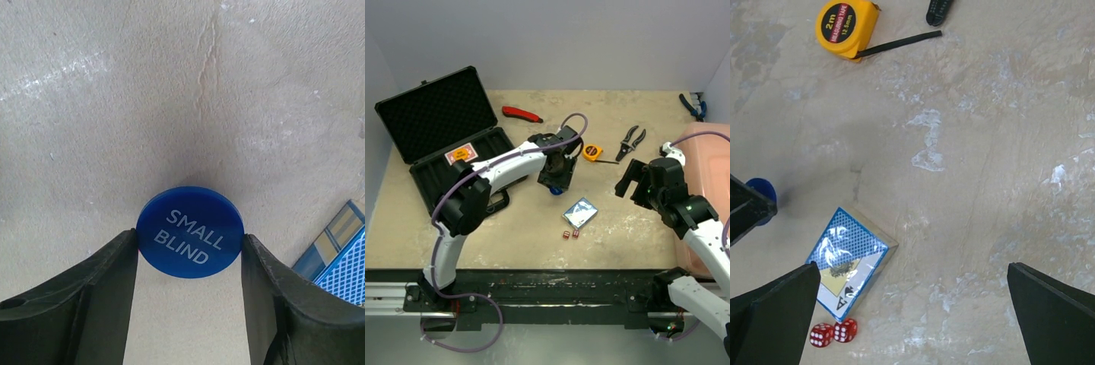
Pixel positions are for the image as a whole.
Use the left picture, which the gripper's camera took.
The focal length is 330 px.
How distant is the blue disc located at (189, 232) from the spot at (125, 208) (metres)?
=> about 0.040m
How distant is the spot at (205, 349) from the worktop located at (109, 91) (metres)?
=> about 0.181m
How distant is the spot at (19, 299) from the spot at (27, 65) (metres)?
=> about 0.095m
